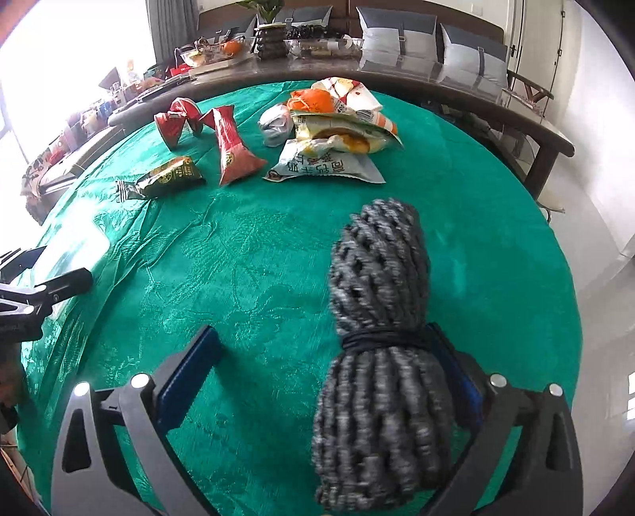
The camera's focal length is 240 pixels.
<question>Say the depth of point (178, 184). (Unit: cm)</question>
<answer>It's about 17.8 cm away.</answer>
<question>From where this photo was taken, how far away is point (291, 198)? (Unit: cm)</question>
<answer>16.9 cm.</answer>
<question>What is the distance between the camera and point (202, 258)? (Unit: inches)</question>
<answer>5.5 in or so.</answer>
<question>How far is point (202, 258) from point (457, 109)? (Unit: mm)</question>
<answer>approx 515 mm</answer>
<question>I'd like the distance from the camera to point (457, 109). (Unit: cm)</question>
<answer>About 35.6 cm from the camera.</answer>
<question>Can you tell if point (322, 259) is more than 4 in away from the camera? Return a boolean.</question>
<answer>True</answer>
